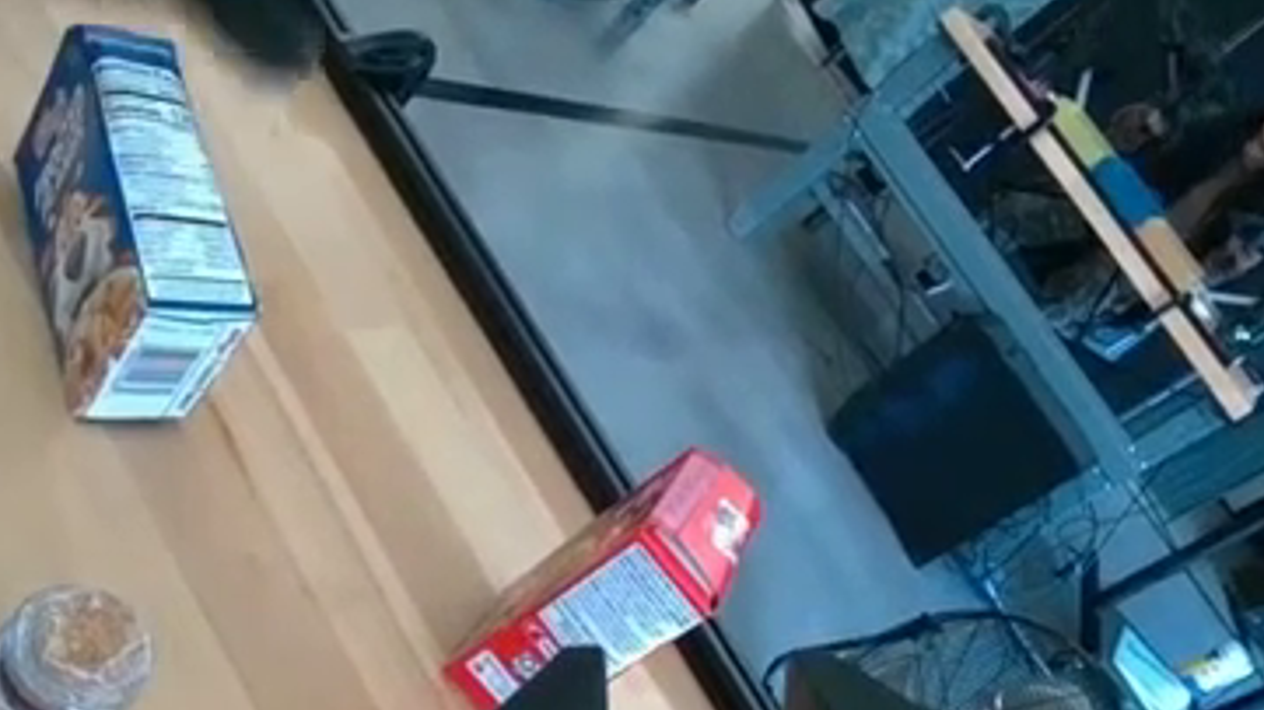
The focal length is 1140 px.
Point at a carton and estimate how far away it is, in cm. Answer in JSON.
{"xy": [632, 582], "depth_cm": 40.5}
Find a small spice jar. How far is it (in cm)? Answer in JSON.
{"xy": [57, 676], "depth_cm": 29.6}
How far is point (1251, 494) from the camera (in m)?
3.291
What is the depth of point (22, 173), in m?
0.435
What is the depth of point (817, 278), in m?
3.549
